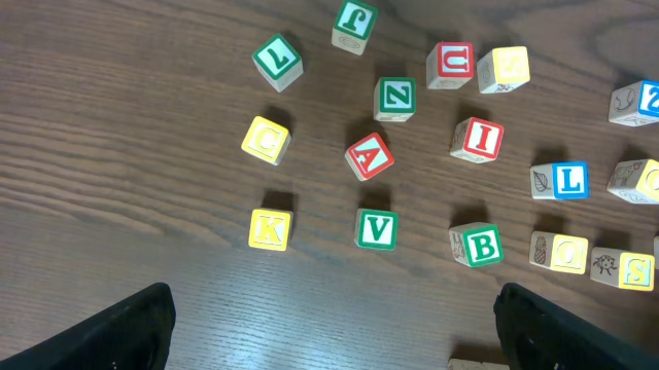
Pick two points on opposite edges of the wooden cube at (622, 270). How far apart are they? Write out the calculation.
Actual size ≈ 3.0 cm
Endpoints: (620, 287), (625, 251)
Size in pixels = √((625 - 620)² + (287 - 251)²) = 36 px
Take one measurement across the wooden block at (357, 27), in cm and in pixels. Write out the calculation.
Actual size ≈ 3.0 cm
Endpoints: (336, 19), (370, 32)
Size in pixels = √((370 - 336)² + (32 - 19)²) = 36 px
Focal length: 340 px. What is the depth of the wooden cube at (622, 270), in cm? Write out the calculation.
Distance from the camera = focal length · actual size / size in pixels = 340 · 3.0 / 36 = 28.3 cm
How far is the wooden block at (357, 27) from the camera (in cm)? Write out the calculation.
Distance from the camera = focal length · actual size / size in pixels = 340 · 3.0 / 36 = 28.3 cm
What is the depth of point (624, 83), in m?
0.312
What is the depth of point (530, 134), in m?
0.306
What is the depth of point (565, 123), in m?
0.308
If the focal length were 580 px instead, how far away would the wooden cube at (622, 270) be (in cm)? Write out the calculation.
Distance from the camera = focal length · actual size / size in pixels = 580 · 3.0 / 36 = 48.3 cm
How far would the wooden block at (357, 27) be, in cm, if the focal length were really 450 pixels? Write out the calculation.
Distance from the camera = focal length · actual size / size in pixels = 450 · 3.0 / 36 = 37.5 cm
